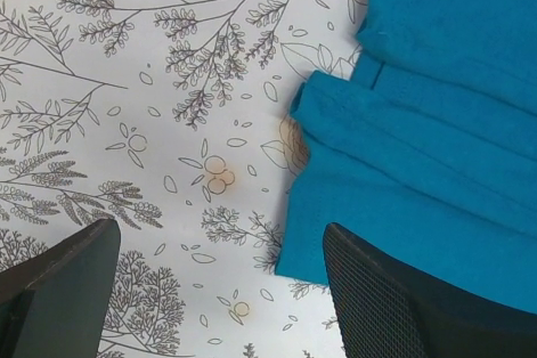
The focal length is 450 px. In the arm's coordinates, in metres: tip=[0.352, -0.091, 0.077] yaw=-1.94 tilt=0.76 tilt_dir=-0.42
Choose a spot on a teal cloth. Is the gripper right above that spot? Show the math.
Teal cloth: pixel (454, 146)
Where the gripper would land: (212, 202)
Offset right in the picture ≈ 0.110 m
Offset up in the picture ≈ 0.025 m
Picture right, in the arm's axes = (cos(yaw), sin(yaw)) = (cos(-1.94), sin(-1.94)) = (-0.361, -0.933)
Picture up, in the arm's axes = (-sin(yaw), cos(yaw)) = (0.933, -0.361)
Move = offset right × picture right + offset up × picture up = 0.110 × (-0.361, -0.933) + 0.025 × (0.933, -0.361) = (-0.016, -0.112) m
Goal = tip + move = (0.352, -0.091) + (-0.016, -0.112) = (0.336, -0.203) m
Length of the move = √((-0.016)² + (-0.112)²) = 0.113 m
Lined up (within 0.02 m)? 0.113 ≥ 0.02, so no
